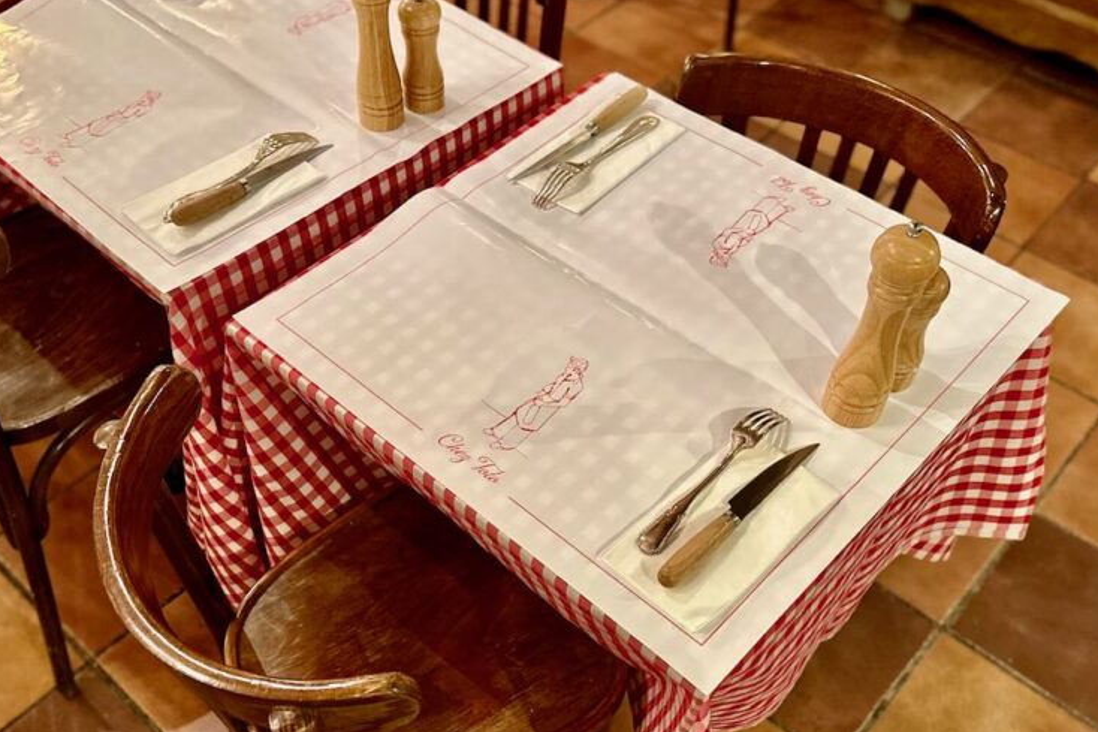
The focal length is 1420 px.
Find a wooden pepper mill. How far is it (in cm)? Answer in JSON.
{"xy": [881, 325], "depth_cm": 125.3}
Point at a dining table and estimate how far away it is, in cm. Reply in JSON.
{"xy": [635, 421], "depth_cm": 134.0}
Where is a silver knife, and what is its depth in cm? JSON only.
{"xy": [235, 189], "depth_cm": 151.8}
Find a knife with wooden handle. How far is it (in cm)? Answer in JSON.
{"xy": [729, 517], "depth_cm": 124.7}
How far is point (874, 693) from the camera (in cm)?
194.7
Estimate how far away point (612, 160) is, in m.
1.598
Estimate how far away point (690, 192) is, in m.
1.569
